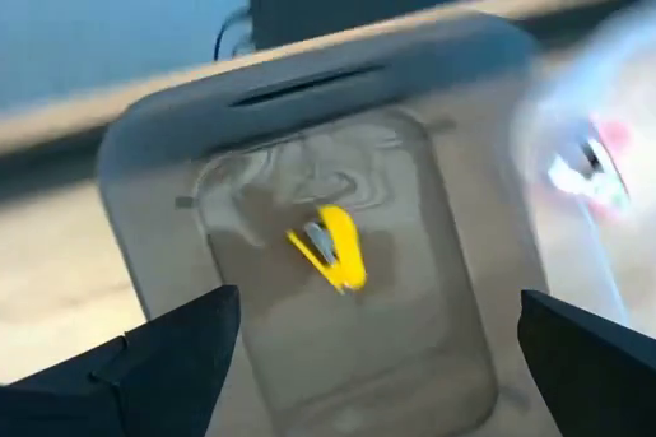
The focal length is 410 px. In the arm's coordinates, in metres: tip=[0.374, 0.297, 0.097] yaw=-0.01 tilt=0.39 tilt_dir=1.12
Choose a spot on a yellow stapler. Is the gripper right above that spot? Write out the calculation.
Yellow stapler: at (333, 250)
Where the gripper would land: (329, 275)
Gap right in the image ≈ 0.001 m
Gap up in the image ≈ 0.012 m
Image right, in the arm's axes = (cos(yaw), sin(yaw)) = (cos(-0.01), sin(-0.01)) = (1.000, -0.010)
Image up, in the arm's axes = (-sin(yaw), cos(yaw)) = (0.010, 1.000)
Move = gap right × image right + gap up × image up = 0.001 × (1.000, -0.010) + 0.012 × (0.010, 1.000) = (0.001, 0.012) m
Goal = tip + move = (0.374, 0.297) + (0.001, 0.012) = (0.375, 0.309) m
Distance to move = √(0.001² + 0.012²) = 0.012 m
Lined up (within 0.02 m)? 0.012 < 0.02, so yes
